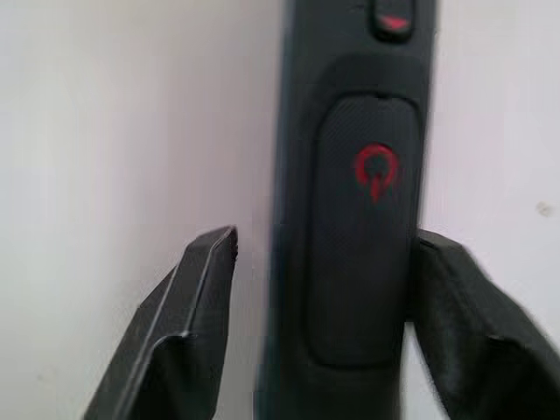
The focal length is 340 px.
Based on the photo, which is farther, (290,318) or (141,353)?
(290,318)

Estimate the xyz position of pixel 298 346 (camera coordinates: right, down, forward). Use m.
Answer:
(0.004, 0.032, 0.079)

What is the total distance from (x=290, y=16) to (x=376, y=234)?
0.169ft

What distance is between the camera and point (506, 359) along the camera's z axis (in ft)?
0.192

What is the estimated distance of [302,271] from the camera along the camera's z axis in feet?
0.253

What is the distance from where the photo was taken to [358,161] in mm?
74

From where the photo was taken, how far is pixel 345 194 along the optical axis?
74 millimetres

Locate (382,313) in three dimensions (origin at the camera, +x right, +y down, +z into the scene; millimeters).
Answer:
(23, 24, 77)

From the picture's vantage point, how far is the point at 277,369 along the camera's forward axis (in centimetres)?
8.1

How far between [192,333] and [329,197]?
3.9cm

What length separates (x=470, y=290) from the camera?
65mm

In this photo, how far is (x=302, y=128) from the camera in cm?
7.4

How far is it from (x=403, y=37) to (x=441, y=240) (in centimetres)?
4.8

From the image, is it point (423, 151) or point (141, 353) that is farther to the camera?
point (423, 151)

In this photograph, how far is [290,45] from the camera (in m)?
0.074

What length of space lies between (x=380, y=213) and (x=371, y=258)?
10 millimetres

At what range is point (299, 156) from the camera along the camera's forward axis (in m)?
0.075

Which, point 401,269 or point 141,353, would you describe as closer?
point 141,353

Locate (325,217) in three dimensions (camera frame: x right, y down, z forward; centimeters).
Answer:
(1.0, 0.2, 7.5)

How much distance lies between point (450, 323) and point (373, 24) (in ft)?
0.210
